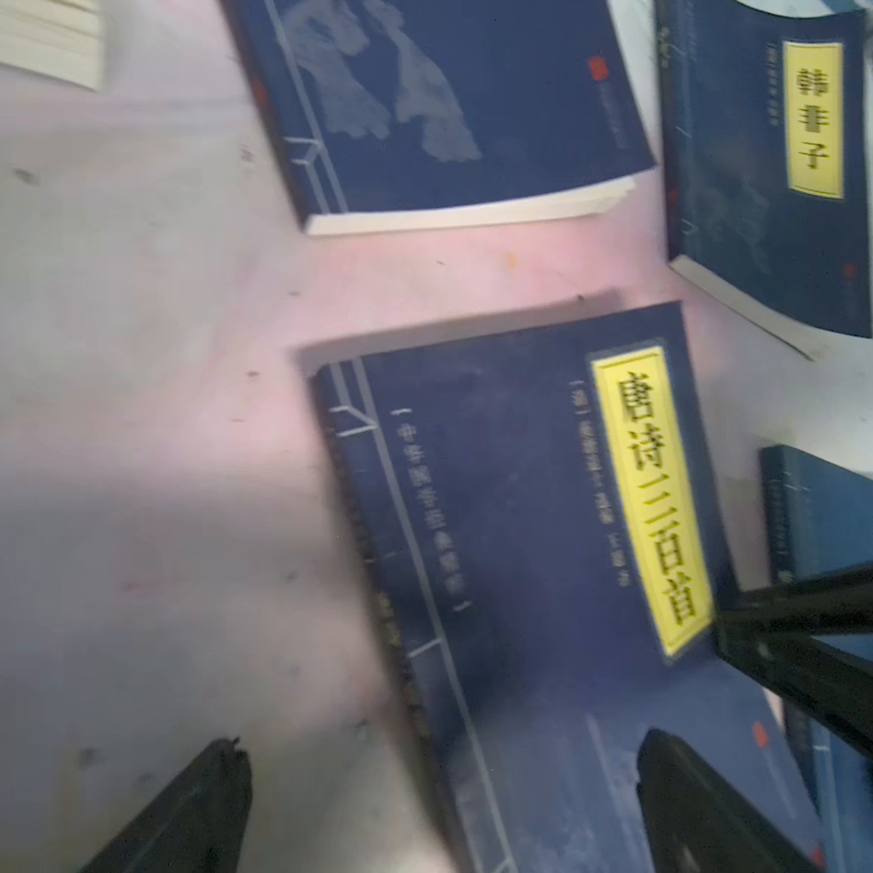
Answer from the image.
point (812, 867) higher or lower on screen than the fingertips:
lower
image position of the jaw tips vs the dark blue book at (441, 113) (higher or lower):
lower
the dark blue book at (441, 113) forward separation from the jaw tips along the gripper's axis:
4.3 in
